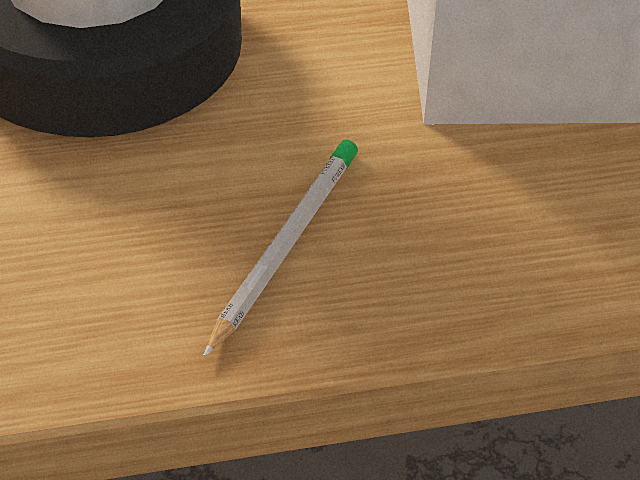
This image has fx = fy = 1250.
From where the picture was taken, the pencil at (281, 244) is about 40.7 cm away.
From the lens, the spot at (333, 167) is about 43.3 cm away.
As for the spot at (151, 456) and the spot at (586, 477), the farther away is the spot at (586, 477).
Between the spot at (456, 123) and the spot at (203, 461), the more distant from the lens is the spot at (456, 123).
